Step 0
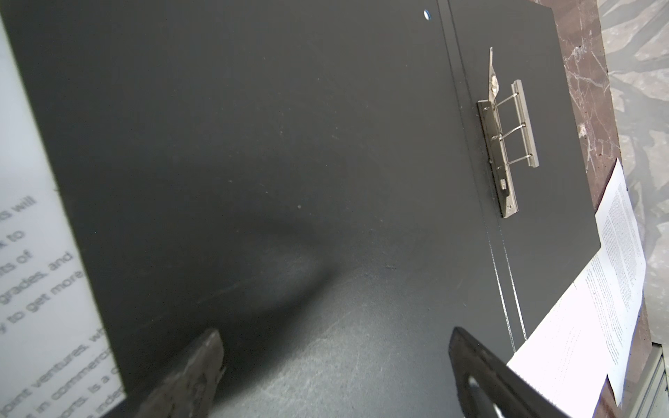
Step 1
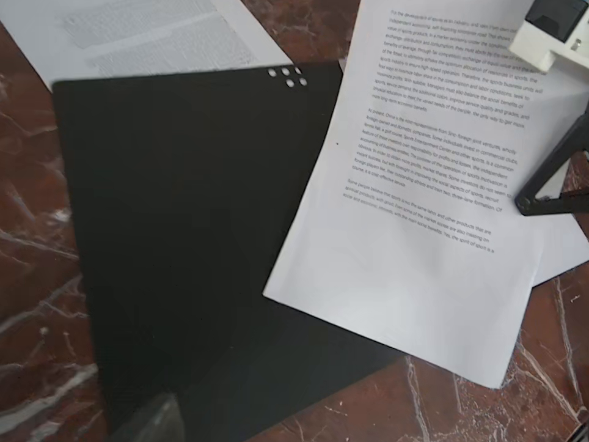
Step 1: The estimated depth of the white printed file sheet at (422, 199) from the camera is 33.1 centimetres.
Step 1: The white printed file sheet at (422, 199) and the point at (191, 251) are 19.1 centimetres apart.
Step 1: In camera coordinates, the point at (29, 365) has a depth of 31.6 centimetres.
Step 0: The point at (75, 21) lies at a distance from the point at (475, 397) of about 18.6 centimetres.
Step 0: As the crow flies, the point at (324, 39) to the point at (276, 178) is 8.1 centimetres.
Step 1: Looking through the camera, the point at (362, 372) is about 34.4 centimetres away.
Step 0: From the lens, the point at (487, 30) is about 21.9 centimetres away.
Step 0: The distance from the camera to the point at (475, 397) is 8.0 centimetres.
